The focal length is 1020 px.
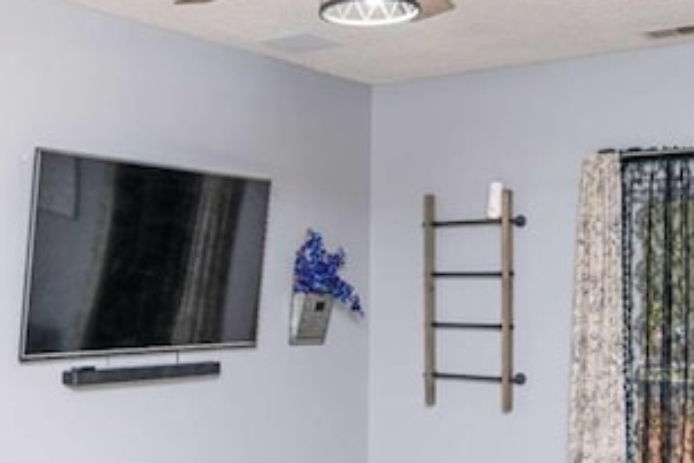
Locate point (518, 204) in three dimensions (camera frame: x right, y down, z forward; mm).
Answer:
(903, -139, 5514)

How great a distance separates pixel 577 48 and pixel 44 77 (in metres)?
2.59

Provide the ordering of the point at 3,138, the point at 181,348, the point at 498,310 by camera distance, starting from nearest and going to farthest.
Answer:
the point at 3,138, the point at 181,348, the point at 498,310

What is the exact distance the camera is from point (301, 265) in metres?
5.41

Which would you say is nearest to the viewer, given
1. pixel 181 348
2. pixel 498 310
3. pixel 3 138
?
pixel 3 138

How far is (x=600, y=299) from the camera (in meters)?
5.14

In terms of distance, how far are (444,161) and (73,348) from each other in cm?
250

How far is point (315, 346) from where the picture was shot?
5.54 metres

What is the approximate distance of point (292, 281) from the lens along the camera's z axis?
5.41 meters

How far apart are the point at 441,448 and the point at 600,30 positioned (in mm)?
2373

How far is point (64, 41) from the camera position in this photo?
4.18m

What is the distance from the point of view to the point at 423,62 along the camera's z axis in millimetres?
5416

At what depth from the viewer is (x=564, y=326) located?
210 inches

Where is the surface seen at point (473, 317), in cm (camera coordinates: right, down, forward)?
(68, 47, 561)

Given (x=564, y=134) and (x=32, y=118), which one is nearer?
(x=32, y=118)

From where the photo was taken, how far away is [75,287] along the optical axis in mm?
4129

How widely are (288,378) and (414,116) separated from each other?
168 cm

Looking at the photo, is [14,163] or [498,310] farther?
[498,310]

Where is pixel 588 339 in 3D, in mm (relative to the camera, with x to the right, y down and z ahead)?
(1192, 541, 5147)

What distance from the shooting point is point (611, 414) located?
508 cm

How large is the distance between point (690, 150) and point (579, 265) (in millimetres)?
748

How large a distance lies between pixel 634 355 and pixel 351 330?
5.15 feet

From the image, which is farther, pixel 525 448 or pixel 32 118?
pixel 525 448
